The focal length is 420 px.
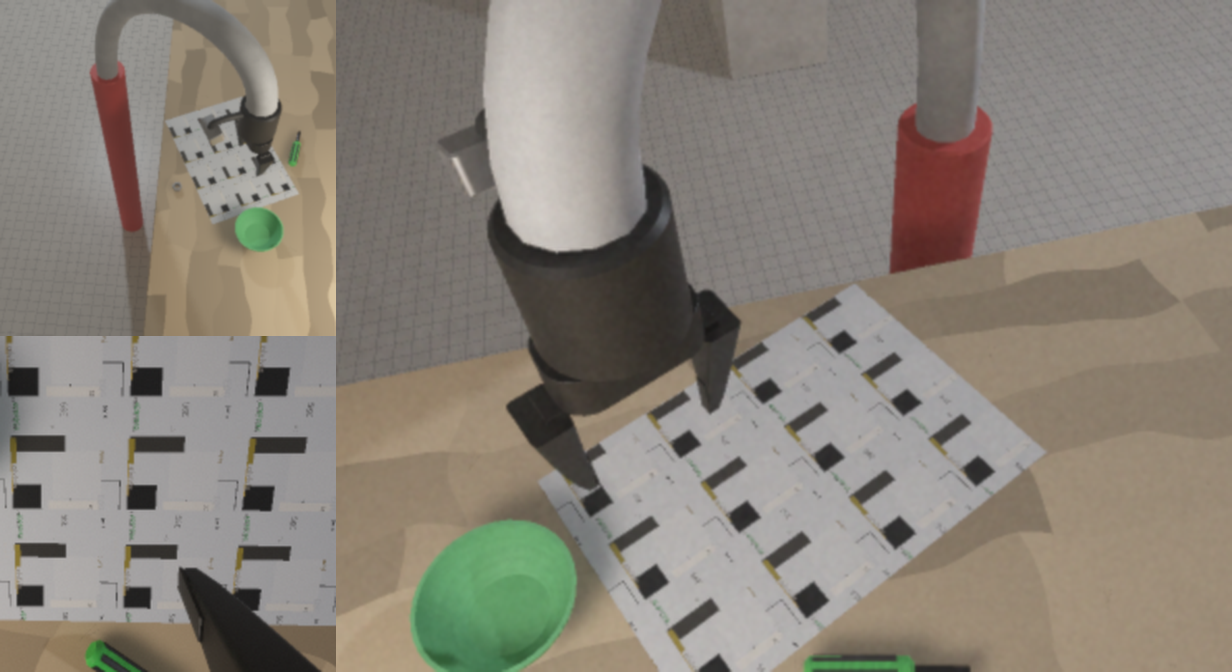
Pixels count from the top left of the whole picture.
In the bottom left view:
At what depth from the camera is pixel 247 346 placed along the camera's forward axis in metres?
0.253

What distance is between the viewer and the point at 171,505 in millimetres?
284

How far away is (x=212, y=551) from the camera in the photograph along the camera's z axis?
30.3 cm

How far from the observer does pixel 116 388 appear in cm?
24.6

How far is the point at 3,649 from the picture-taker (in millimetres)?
305

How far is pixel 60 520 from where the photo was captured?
10.76 inches
